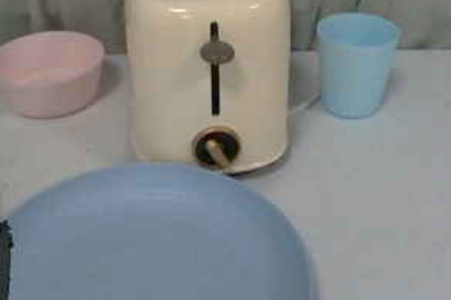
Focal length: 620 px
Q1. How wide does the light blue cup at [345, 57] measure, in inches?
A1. 2.5 in

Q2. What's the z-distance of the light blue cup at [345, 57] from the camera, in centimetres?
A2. 56.2 cm

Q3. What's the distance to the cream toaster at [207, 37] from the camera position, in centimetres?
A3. 44.7 cm

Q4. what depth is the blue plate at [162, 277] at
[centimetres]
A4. 42.7 cm

